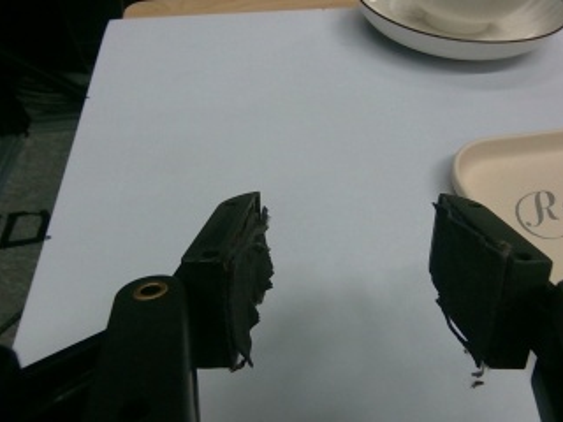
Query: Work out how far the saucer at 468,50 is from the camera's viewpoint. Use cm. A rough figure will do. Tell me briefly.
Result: From where the picture was taken, the saucer at 468,50 is about 27 centimetres away.
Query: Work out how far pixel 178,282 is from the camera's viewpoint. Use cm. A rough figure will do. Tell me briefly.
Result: Relative to the camera, pixel 178,282 sits at a depth of 7 centimetres.
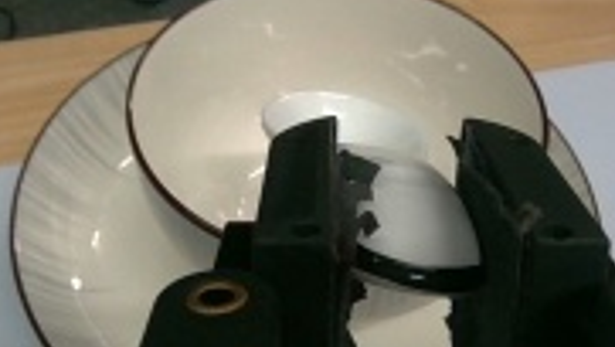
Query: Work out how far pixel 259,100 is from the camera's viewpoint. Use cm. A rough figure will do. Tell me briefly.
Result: From where the picture was taken, pixel 259,100 is about 24 centimetres away.
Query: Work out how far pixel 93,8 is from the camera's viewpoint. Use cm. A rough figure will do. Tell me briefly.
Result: Relative to the camera, pixel 93,8 sits at a depth of 133 centimetres.
